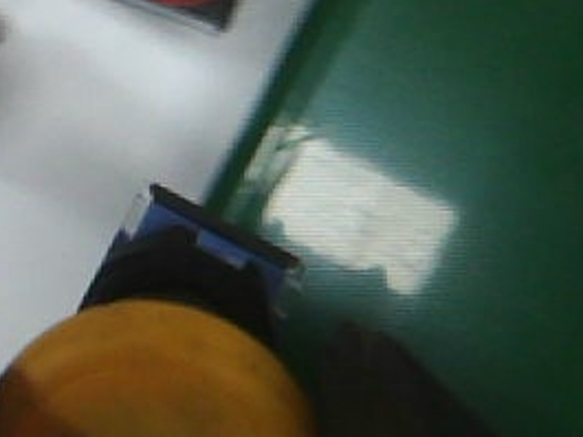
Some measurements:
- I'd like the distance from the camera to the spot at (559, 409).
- around 0.230 meters
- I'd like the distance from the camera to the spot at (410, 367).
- around 0.117 meters
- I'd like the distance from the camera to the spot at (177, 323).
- around 0.120 meters
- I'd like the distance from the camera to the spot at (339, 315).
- around 0.224 meters
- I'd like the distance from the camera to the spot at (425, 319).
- around 0.226 meters
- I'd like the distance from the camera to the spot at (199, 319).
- around 0.122 meters
